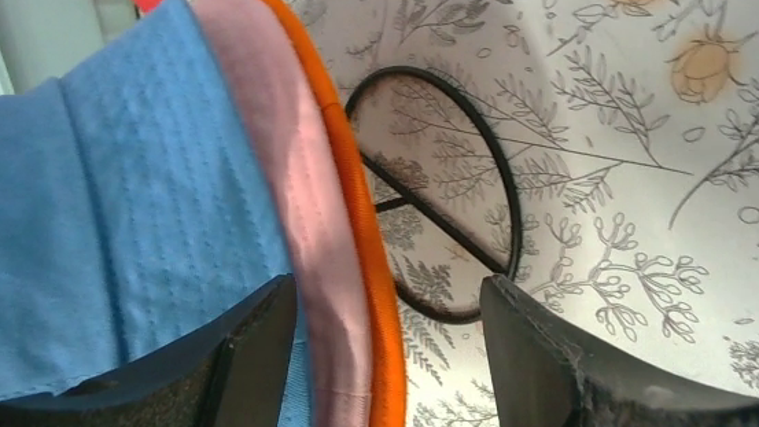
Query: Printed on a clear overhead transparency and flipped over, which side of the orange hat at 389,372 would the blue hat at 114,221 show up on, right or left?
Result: right
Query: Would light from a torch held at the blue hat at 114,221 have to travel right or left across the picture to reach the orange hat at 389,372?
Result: right
